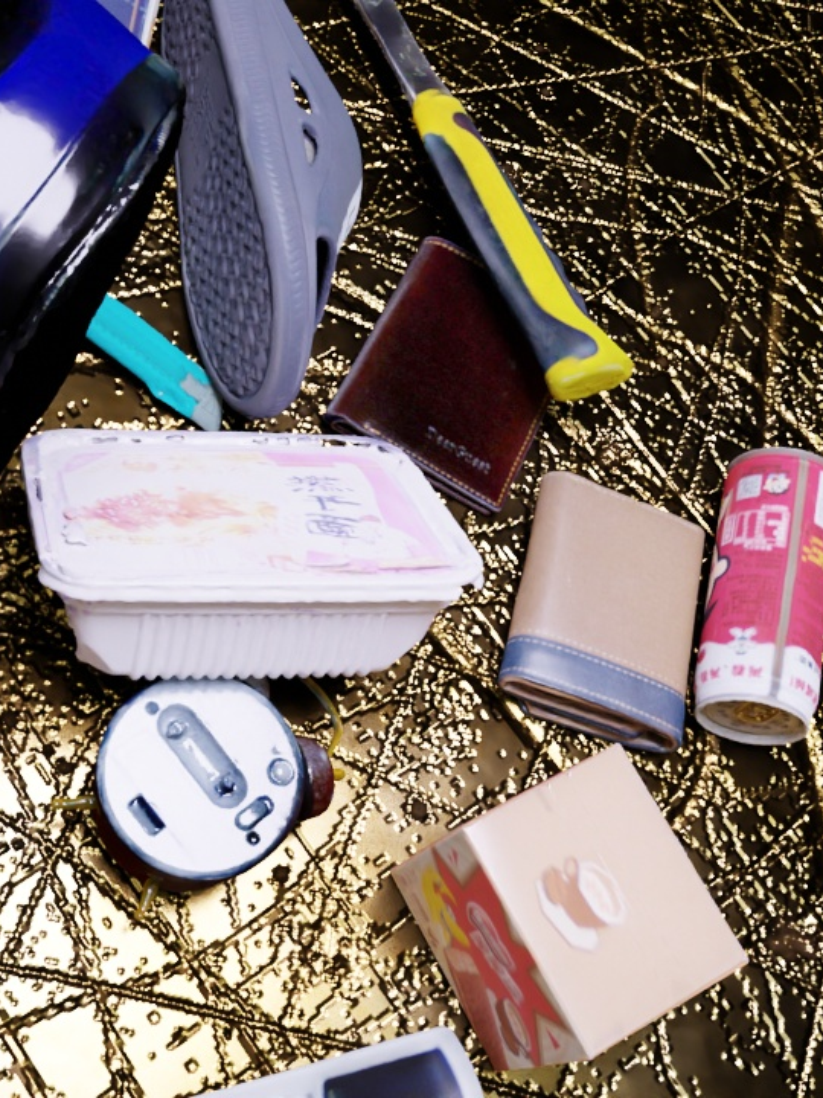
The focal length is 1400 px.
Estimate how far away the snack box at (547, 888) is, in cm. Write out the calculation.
Endpoints: (452, 985), (685, 850)
Physical size ≈ 10.6 cm
Apparent size = √((685 − 452)² + (985 − 850)²) = 269 px
Distance from the camera = focal length × physical size ÷ apparent size = 1400 × 10.6 ÷ 269 = 55.2 cm
